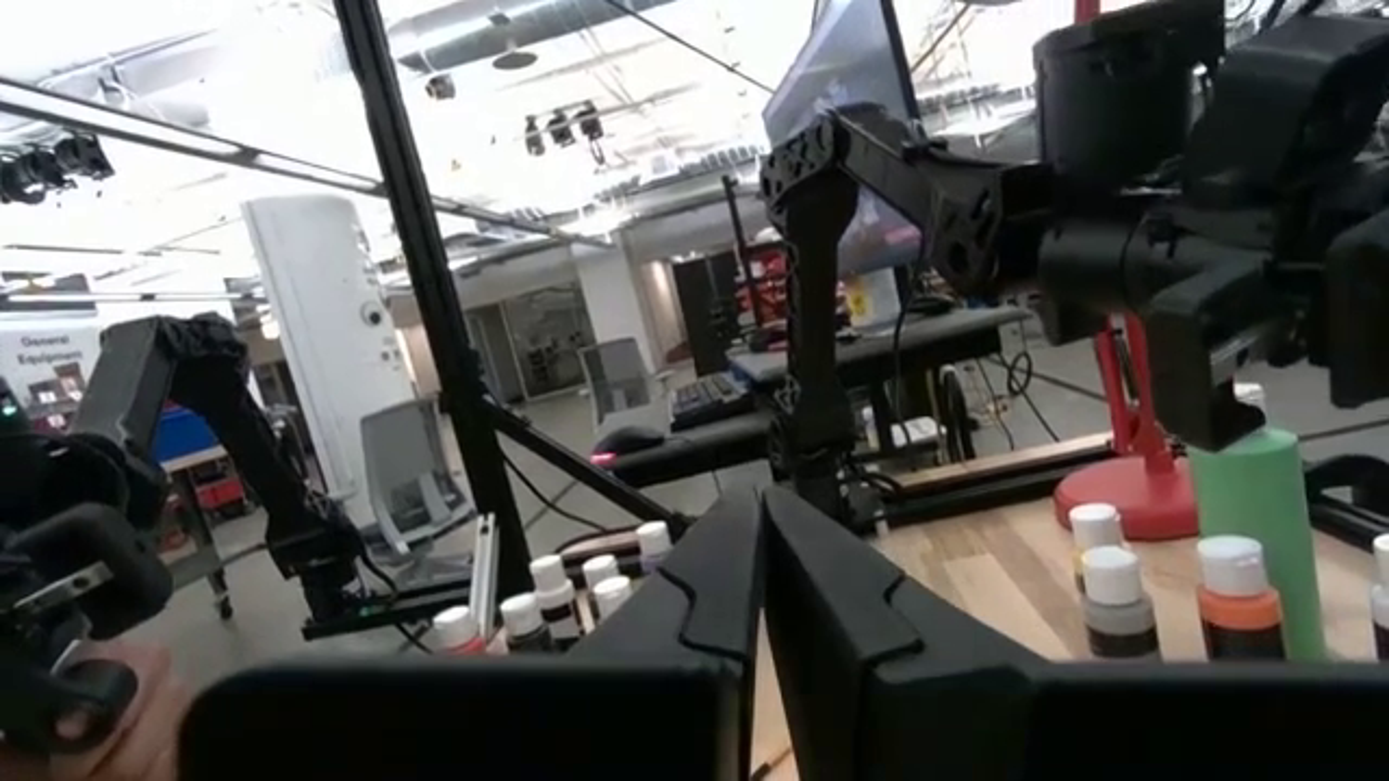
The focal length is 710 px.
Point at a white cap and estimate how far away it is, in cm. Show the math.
Position in the image: (1231, 554)
Endpoints: (1233, 536), (1233, 595)
Size in pixels = 595 - 536 = 59 px
Physical size ≈ 2.9 cm
Depth = focal length · physical size / size in pixels = 710 · 2.9 / 59 = 34.9 cm
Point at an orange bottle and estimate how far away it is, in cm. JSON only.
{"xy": [1238, 597], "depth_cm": 34.8}
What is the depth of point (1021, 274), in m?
0.365
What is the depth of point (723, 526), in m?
0.089
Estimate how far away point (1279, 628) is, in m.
0.348
